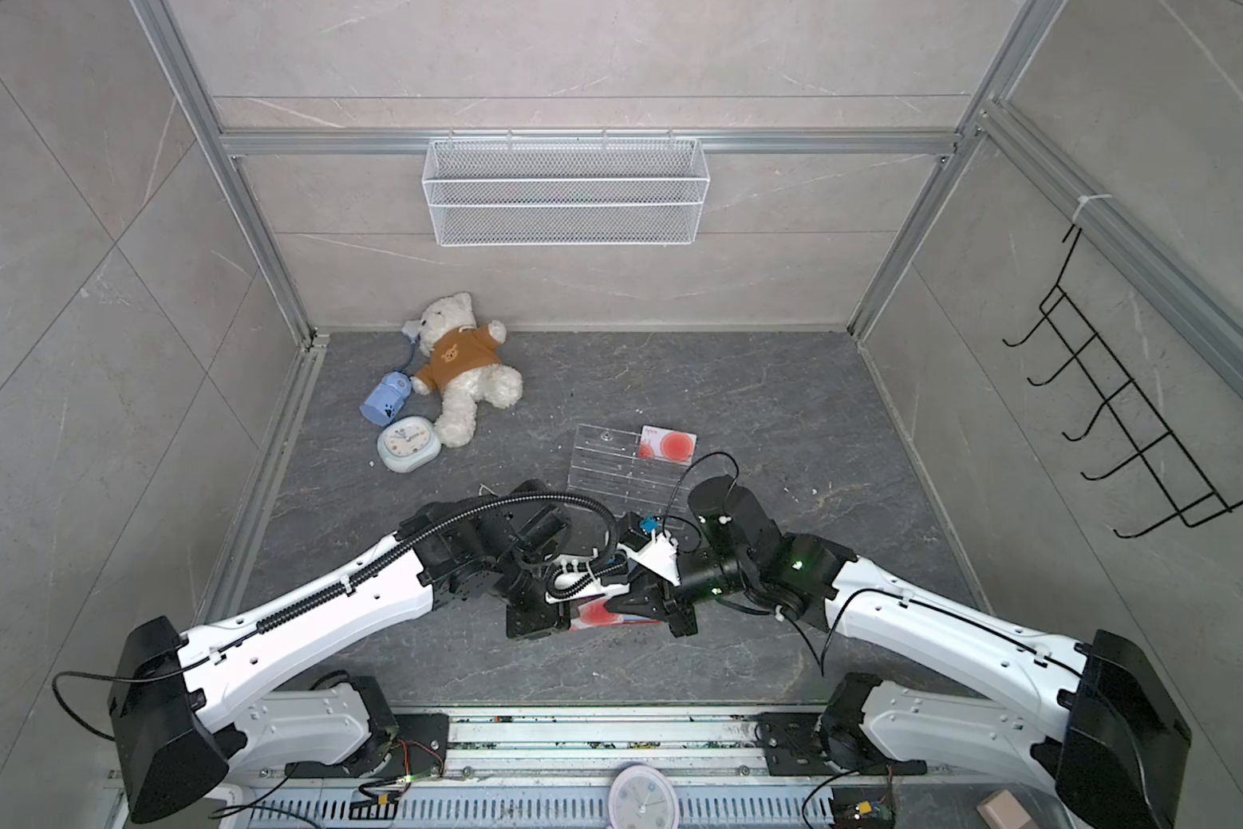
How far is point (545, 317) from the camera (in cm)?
125.2
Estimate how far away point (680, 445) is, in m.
0.932
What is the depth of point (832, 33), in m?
0.828
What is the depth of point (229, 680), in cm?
40.8
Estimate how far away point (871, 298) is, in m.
1.199
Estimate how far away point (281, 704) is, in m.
0.538
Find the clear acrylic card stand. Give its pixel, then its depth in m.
(606, 457), 0.969 m
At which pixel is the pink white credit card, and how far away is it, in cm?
(655, 443), 94.4 cm
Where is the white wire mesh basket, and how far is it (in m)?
(503, 199), 0.901 m
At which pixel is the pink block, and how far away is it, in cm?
(1002, 810), 69.0 cm
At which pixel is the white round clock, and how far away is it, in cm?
(641, 796), 69.8 cm
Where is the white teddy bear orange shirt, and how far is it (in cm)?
(460, 367), 106.7 cm
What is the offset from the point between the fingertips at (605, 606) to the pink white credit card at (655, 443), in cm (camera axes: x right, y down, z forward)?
10.0, -17.6, 23.1
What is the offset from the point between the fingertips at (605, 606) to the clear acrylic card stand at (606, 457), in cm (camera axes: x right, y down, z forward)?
2.3, -14.9, 25.7
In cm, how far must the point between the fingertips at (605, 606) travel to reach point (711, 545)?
16.3
